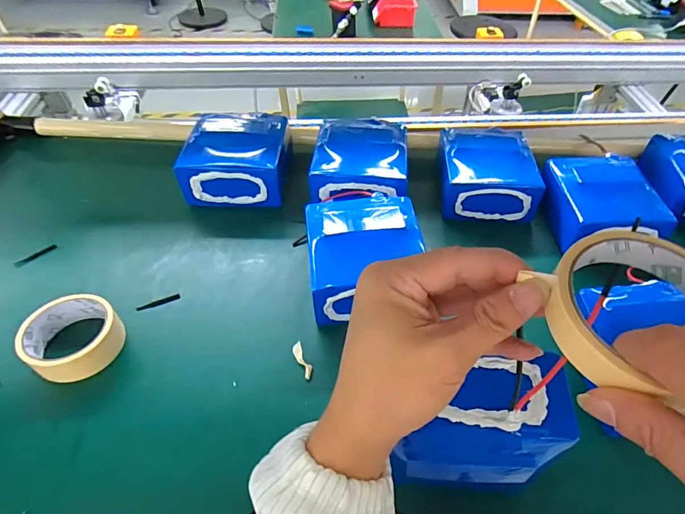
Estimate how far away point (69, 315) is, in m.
0.466
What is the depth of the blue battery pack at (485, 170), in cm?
67.6
